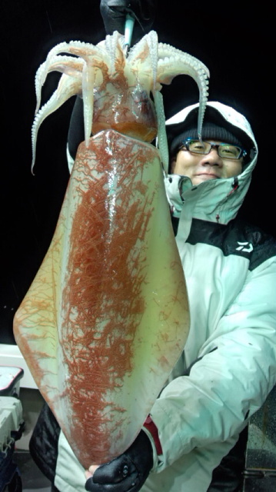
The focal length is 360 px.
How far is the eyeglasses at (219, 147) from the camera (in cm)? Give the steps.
Endpoints: (182, 144), (246, 154)
Physical span ~ 15.4 cm
Span in pixels = sqrt((246 - 182)**2 + (154 - 144)**2) = 65 px
Depth = focal length * physical span / span in pixels = 360 * 15.4 / 65 = 85.3 cm
